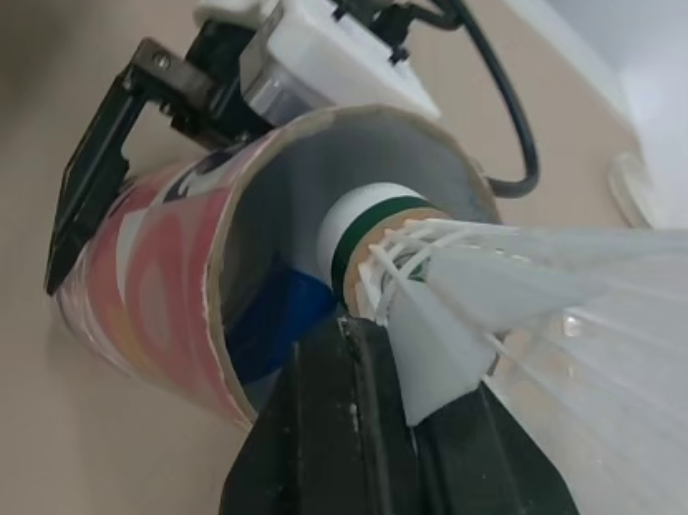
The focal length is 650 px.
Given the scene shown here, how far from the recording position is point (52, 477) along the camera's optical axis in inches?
7.54

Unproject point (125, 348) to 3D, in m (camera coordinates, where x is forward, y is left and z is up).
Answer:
(0.165, 0.057, -0.024)

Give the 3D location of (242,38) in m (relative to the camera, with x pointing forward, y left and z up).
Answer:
(0.192, 0.030, 0.065)

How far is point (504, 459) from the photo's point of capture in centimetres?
6.4

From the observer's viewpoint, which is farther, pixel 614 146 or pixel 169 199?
pixel 614 146

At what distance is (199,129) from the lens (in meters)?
0.200

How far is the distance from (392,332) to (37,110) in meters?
0.218

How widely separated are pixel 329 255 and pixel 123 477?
5.27 inches

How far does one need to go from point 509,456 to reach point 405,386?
13 mm

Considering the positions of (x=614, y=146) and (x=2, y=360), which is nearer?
(x=2, y=360)

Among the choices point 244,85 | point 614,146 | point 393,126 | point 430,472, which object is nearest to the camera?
point 430,472

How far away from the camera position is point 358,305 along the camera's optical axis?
0.340ft

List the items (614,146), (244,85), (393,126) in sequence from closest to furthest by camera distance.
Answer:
(393,126)
(244,85)
(614,146)

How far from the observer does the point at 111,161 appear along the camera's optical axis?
7.36 inches

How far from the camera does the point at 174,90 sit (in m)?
0.186

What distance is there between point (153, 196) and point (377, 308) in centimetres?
8.6

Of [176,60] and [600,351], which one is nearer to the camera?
[600,351]

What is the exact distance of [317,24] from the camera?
0.167 m

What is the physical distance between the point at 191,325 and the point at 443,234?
4.9cm

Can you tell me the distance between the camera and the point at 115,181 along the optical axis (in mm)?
189

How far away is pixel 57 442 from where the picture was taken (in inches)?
7.76

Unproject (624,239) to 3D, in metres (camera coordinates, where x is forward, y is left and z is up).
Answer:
(0.089, -0.038, 0.002)

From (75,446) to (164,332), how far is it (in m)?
0.096
